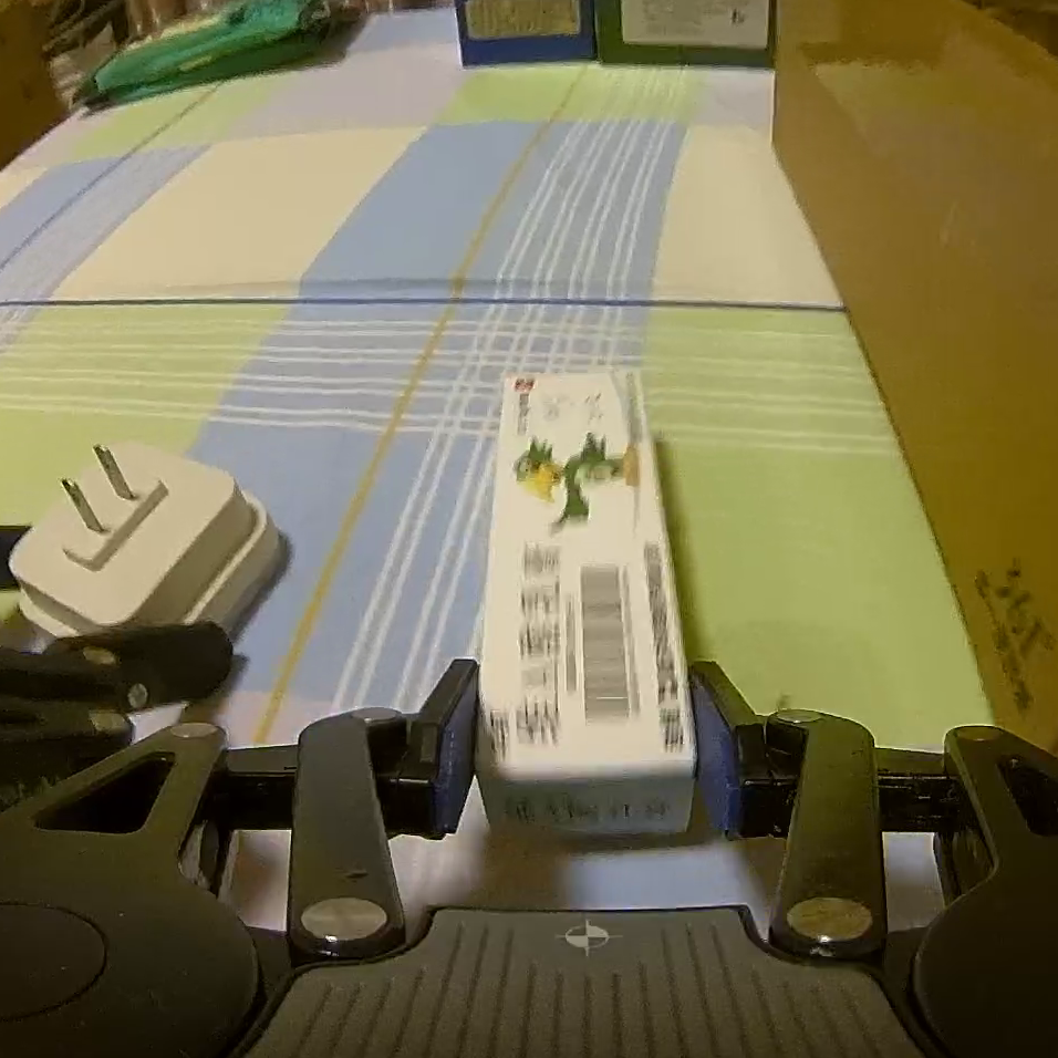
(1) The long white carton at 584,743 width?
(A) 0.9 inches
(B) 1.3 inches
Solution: B
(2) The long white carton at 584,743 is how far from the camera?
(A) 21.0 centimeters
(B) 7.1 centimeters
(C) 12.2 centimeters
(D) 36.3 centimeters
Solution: C
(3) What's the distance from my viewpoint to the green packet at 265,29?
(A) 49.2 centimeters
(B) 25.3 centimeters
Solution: A
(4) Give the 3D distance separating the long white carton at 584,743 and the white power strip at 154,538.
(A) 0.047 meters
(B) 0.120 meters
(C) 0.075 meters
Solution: B
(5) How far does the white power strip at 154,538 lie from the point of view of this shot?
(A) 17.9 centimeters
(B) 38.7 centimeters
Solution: A
